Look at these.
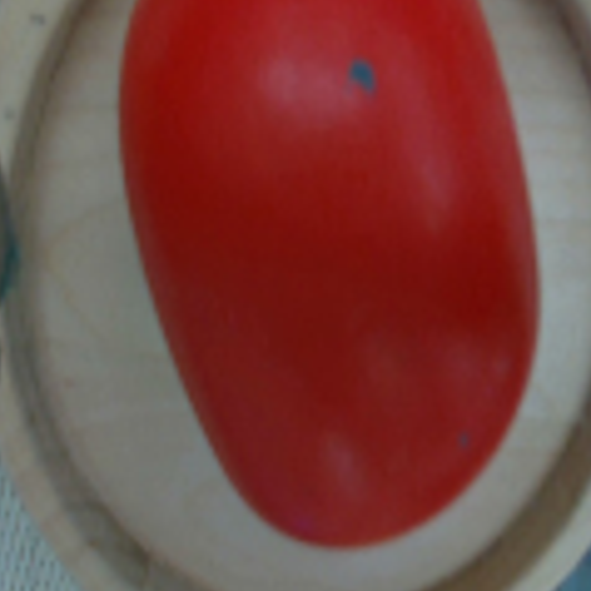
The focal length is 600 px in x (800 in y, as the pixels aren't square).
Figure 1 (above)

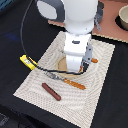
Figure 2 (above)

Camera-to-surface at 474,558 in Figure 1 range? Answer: 13.2 cm
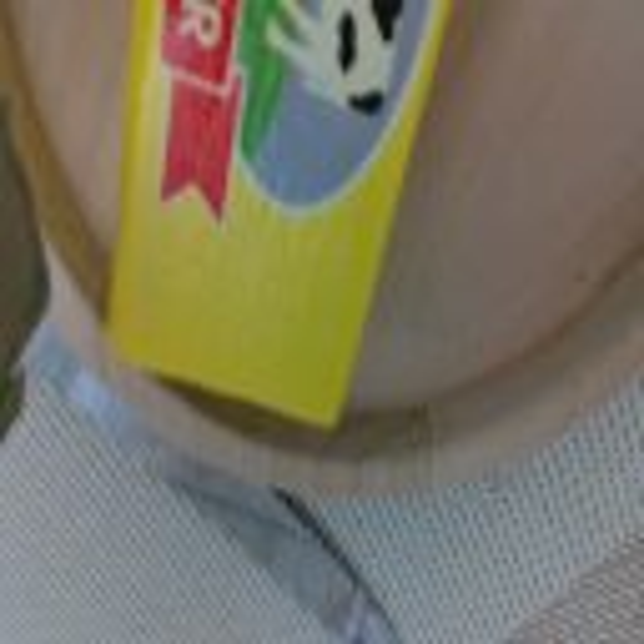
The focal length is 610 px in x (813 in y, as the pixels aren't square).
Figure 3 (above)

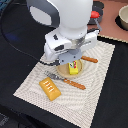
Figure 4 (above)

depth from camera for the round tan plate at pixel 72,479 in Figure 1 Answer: 12.3 cm
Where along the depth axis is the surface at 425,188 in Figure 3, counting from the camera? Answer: 10.0 cm
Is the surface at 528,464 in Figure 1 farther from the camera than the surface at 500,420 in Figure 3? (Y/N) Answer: Y
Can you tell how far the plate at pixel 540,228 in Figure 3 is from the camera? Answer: 10.3 cm
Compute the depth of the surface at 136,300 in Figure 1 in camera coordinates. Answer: 11.7 cm
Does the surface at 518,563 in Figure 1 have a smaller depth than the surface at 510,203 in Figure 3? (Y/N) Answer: N
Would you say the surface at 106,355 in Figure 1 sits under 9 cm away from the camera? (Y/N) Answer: N
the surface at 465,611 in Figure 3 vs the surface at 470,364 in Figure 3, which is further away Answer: The surface at 465,611 in Figure 3
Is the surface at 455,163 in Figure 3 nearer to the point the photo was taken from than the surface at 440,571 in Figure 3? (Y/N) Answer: Y
